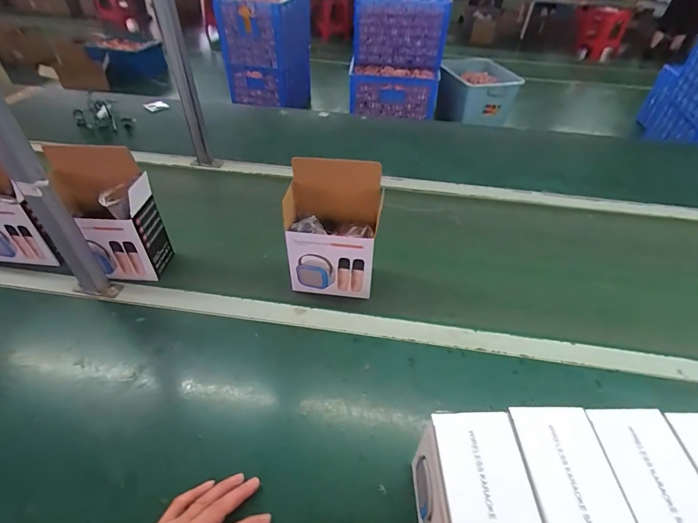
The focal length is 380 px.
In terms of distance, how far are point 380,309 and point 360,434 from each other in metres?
0.206

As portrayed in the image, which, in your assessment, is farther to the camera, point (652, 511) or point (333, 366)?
point (333, 366)

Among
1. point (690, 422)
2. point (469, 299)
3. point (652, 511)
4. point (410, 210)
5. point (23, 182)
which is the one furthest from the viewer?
point (410, 210)

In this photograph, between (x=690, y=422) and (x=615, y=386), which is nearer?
(x=690, y=422)

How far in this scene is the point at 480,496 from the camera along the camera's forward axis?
1.101 ft

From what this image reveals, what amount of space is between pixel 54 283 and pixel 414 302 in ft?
2.167

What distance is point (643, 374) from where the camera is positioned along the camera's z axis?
0.587 meters

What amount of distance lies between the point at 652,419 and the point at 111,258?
813 millimetres

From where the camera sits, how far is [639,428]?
0.378m

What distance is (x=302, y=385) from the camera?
592 mm

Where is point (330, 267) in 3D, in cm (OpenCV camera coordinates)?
(-3.1, 1.1, 64.2)

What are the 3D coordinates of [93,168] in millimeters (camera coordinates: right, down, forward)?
(-422, -154, 628)

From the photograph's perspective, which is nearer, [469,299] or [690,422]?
[690,422]

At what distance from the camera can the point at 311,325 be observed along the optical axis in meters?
0.636

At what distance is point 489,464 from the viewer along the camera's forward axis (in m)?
0.354

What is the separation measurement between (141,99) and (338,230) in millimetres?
1179

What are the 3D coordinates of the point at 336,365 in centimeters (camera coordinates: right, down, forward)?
(-2.0, 16.1, 58.8)

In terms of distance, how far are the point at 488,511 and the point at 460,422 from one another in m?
0.076

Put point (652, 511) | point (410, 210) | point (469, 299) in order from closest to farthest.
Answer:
point (652, 511)
point (469, 299)
point (410, 210)

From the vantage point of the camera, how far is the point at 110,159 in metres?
0.622

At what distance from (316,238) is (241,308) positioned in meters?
0.190

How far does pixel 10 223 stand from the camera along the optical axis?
68.1 centimetres

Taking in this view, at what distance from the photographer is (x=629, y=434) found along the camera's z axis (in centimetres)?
37.3
